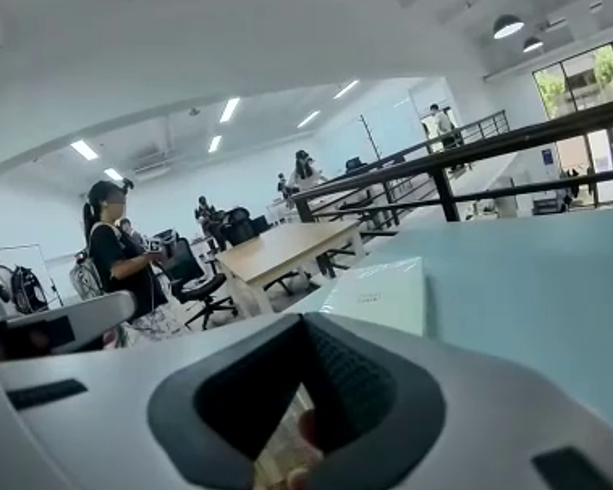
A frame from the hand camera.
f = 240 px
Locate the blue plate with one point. I can't answer that: there isn't a blue plate in the photo.
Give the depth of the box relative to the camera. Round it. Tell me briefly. Depth: 0.6 m.
